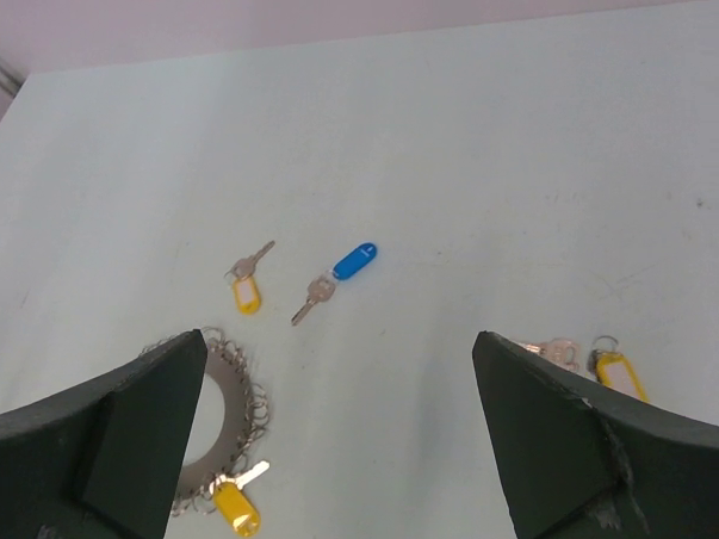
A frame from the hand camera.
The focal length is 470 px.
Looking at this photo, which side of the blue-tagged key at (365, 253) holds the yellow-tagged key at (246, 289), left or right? left
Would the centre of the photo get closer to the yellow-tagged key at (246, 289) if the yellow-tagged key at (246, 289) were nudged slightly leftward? no
